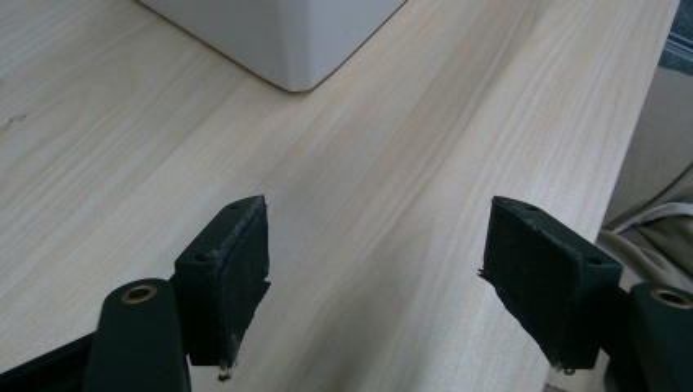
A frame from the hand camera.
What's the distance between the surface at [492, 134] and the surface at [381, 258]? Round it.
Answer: around 0.09m
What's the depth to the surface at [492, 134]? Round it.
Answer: around 0.18m
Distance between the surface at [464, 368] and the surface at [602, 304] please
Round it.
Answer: around 0.08m
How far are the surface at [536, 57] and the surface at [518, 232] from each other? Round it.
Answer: around 0.17m
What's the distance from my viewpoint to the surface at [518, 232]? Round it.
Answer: around 0.08m
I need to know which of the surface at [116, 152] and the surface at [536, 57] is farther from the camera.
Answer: the surface at [536, 57]
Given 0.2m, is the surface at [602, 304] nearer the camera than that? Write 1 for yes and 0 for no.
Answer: 1
